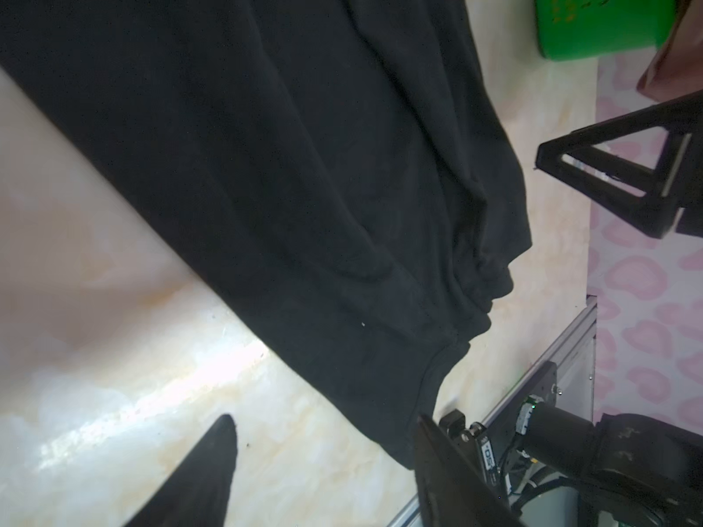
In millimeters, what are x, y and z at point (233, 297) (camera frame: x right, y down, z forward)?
(-61, 16, 145)

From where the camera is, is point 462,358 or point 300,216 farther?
point 462,358

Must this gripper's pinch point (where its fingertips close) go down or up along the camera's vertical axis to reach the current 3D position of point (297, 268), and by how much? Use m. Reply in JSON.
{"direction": "up", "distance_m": 0.048}

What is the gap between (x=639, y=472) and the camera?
0.939ft

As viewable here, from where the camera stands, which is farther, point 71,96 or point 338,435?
point 338,435

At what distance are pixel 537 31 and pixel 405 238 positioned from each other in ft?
0.899

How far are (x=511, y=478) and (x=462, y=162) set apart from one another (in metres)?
0.382

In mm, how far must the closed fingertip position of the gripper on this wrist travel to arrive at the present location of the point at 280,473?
114

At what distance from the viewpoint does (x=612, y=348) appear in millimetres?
589

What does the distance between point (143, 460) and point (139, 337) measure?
0.055 m

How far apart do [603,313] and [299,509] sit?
0.632m

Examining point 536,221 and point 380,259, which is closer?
point 380,259

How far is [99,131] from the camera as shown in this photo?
104 millimetres

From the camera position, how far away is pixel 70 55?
0.317 feet

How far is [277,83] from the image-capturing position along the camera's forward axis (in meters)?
0.143

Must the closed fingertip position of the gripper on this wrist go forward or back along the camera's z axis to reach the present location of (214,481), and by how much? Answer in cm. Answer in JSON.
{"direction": "back", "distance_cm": 2.1}

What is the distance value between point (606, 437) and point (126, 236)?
438mm

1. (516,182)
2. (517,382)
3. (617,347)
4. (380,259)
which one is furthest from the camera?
(617,347)

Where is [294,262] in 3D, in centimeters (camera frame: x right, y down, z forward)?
(-3.3, 0.0, 16.4)

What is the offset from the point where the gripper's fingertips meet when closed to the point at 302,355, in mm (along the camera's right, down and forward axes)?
(-20, 1, 81)

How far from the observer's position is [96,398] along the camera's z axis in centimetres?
11.4

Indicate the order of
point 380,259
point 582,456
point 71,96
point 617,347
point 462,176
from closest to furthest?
point 71,96 < point 380,259 < point 462,176 < point 582,456 < point 617,347

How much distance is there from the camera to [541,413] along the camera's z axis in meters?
0.369

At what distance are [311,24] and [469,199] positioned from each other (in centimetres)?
16.2

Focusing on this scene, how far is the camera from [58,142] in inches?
3.86

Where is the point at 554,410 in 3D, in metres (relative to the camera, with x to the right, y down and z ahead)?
(0.235, 0.160, 0.370)

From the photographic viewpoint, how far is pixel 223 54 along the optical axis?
12.7 centimetres
